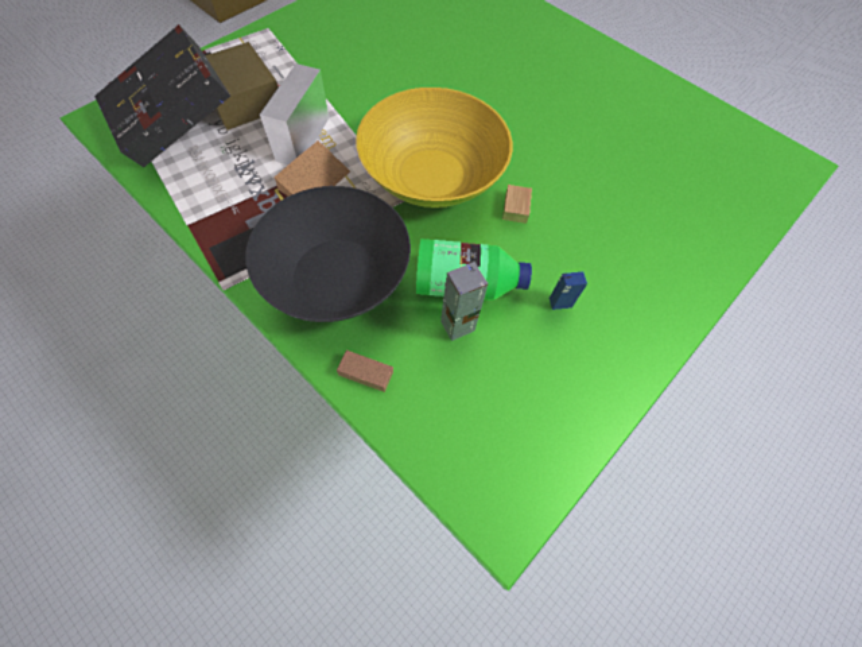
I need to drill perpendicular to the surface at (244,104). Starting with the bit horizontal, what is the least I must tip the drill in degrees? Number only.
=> 0
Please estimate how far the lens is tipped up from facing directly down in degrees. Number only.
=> 26
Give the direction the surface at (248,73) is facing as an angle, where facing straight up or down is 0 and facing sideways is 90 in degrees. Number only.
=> 0
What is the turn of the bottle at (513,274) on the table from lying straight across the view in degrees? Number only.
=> 5
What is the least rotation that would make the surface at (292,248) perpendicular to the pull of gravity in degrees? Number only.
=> 47
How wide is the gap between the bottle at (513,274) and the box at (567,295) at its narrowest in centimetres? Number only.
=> 3.0
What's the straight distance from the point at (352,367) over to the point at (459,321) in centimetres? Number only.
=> 12.0
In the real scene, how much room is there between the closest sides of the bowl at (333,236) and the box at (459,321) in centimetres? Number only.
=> 4.7
